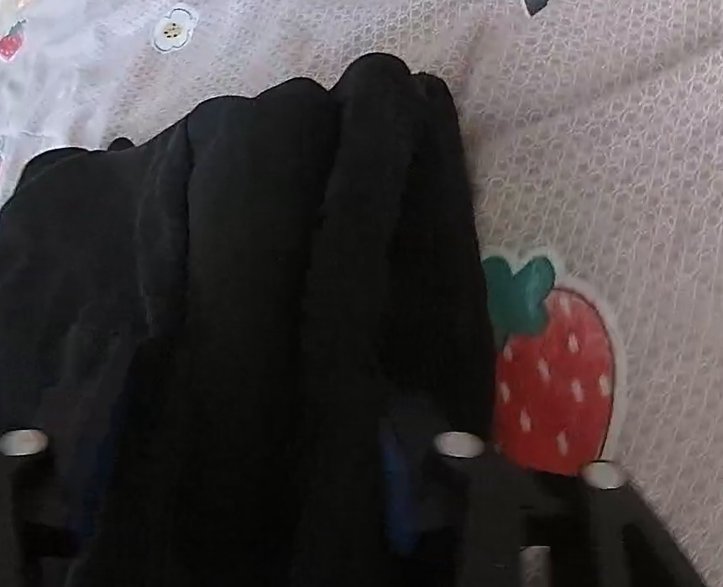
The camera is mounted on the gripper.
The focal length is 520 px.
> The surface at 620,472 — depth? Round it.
The surface at 620,472 sits about 8 centimeters away.
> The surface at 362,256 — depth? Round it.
The surface at 362,256 sits about 12 centimeters away.
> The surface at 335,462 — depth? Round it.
The surface at 335,462 sits about 10 centimeters away.
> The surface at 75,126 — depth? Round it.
The surface at 75,126 sits about 29 centimeters away.
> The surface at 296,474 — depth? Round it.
The surface at 296,474 sits about 10 centimeters away.
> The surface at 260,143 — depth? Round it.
The surface at 260,143 sits about 13 centimeters away.
